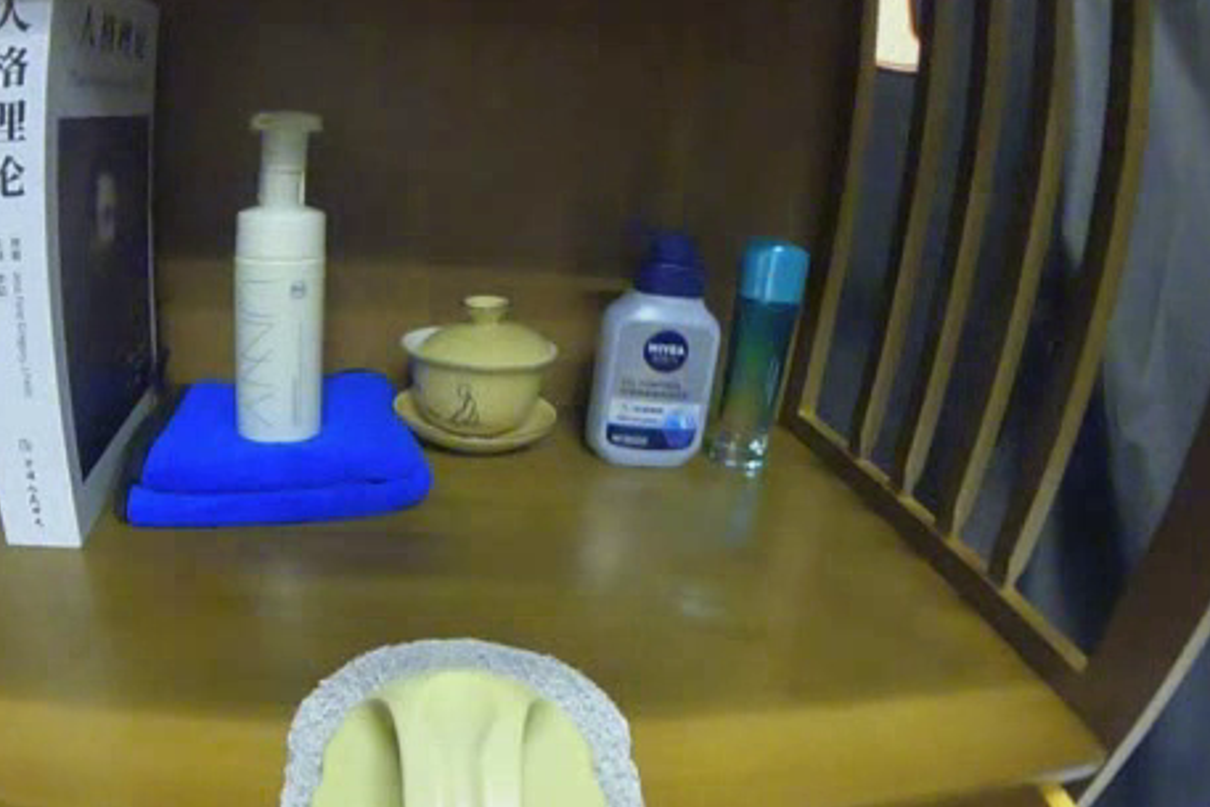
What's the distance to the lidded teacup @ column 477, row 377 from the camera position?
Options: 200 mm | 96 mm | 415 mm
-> 415 mm
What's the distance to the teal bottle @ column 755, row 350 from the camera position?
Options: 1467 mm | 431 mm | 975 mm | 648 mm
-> 431 mm
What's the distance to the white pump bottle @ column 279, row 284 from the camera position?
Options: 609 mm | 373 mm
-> 373 mm
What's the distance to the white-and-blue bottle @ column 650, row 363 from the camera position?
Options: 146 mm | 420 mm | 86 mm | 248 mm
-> 420 mm
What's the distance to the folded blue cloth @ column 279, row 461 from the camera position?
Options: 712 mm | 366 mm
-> 366 mm
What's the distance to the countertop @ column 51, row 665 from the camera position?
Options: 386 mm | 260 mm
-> 260 mm
